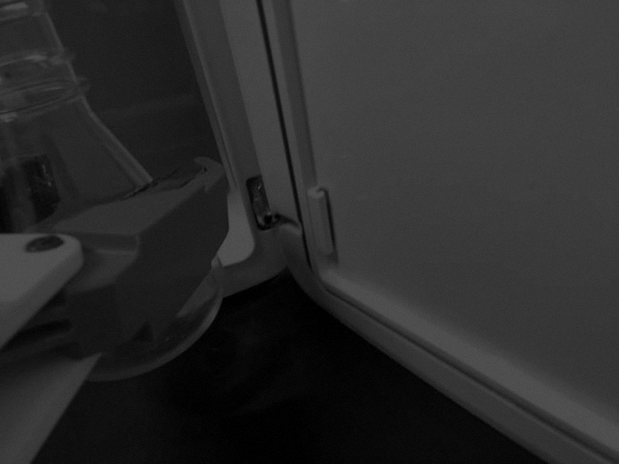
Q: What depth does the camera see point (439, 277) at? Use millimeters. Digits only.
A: 165
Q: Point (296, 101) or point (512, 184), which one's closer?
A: point (512, 184)
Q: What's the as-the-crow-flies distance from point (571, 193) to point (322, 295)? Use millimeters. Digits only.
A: 143
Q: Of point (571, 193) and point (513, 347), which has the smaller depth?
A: point (571, 193)
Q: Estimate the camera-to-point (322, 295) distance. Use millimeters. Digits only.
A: 234
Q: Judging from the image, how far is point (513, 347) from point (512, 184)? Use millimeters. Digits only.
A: 64
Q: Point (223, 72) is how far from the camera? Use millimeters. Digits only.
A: 202
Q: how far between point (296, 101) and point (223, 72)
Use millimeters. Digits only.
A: 48
